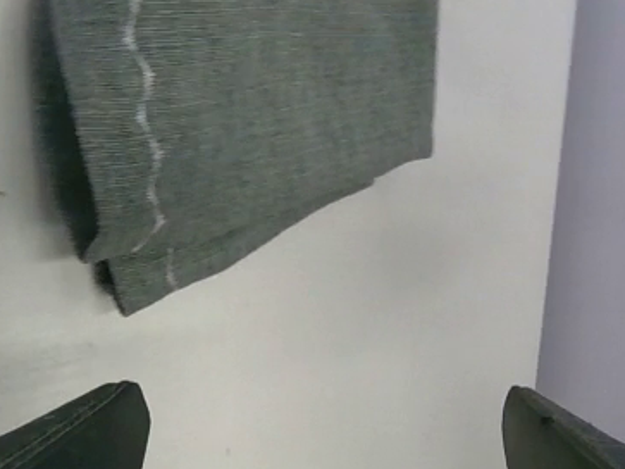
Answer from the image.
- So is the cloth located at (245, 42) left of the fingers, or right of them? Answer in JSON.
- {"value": "left"}
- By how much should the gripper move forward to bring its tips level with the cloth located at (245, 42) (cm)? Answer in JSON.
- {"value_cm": 13.1}
